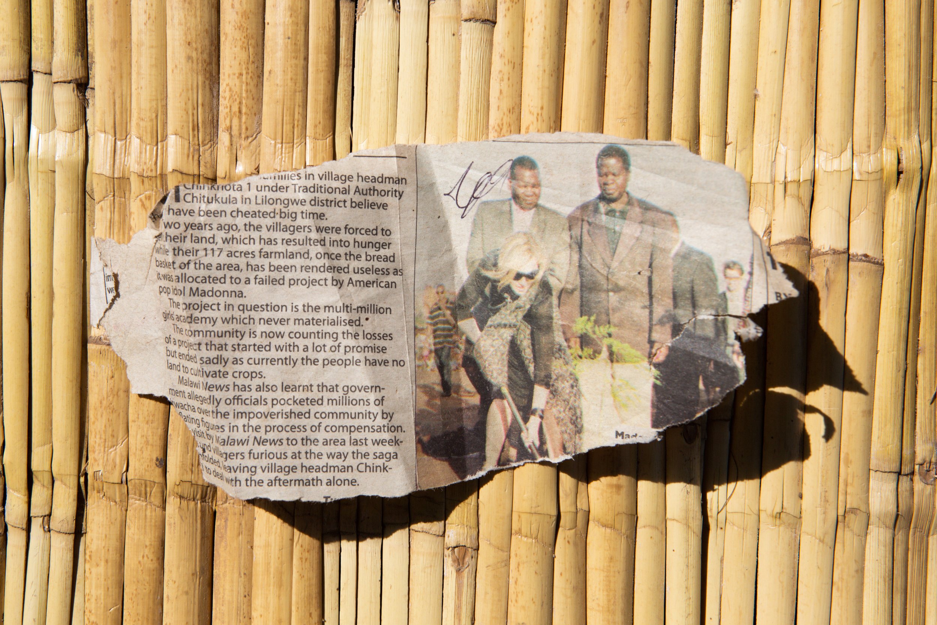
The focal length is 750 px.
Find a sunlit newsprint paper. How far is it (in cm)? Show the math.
Position in the image: (439, 308)
Endpoints: (113, 342), (782, 269)
Apparent size = √((782 − 113)² + (342 − 269)²) = 673 px
True size ≈ 17.3 cm
Depth = focal length × true size / apparent size = 750 × 17.3 / 673 = 19.3 cm
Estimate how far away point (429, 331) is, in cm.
19.6
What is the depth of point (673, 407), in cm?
19.0
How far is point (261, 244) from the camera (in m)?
0.190
